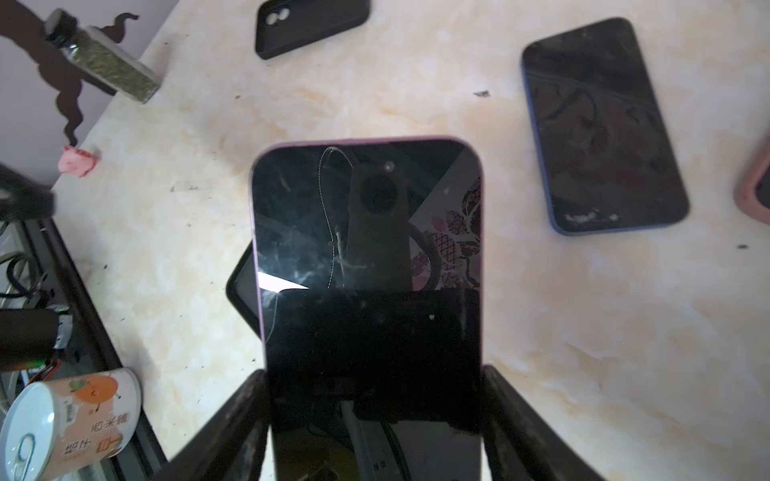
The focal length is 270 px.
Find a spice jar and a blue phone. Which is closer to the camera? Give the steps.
Spice jar: pixel (104, 61), depth ≈ 35.0 cm
Blue phone: pixel (604, 124), depth ≈ 18.1 cm
Comparison: 18.1 < 35.0
Answer: blue phone
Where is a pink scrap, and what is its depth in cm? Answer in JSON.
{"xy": [79, 160], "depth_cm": 39.4}
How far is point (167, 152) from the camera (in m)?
0.356
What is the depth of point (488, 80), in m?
0.228
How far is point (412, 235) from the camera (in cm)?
8.1
